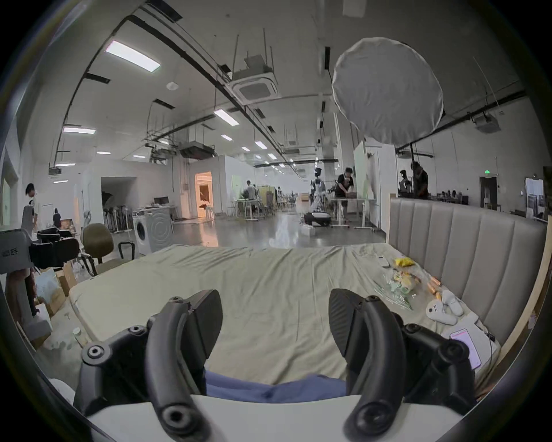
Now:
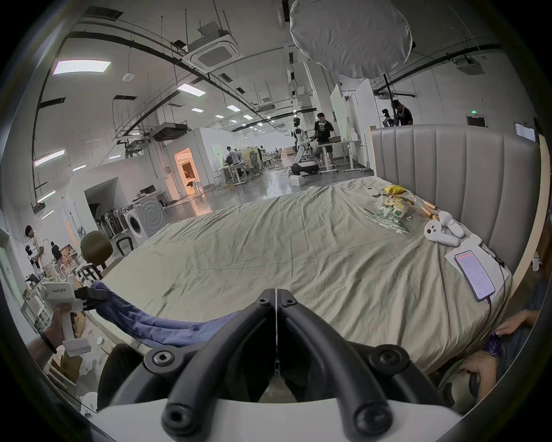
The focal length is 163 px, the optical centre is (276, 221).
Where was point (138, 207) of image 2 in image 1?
[149, 216]
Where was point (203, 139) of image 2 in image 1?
[226, 167]
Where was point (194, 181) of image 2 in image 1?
[207, 205]
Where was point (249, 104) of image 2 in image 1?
[276, 144]
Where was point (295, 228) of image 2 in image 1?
[304, 289]
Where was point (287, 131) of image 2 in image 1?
[306, 178]
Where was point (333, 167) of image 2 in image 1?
[344, 222]
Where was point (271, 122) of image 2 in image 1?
[293, 165]
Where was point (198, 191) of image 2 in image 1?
[209, 216]
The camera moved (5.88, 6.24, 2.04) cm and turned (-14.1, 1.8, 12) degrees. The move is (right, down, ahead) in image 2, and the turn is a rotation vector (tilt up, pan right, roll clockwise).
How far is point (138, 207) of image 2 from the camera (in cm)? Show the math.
Same point in image 1: (149, 216)
Lens distortion: too large to triangulate
Depth: about 199.7 cm
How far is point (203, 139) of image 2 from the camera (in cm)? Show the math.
Same point in image 1: (226, 167)
Lens distortion: too large to triangulate
Depth: about 535.4 cm
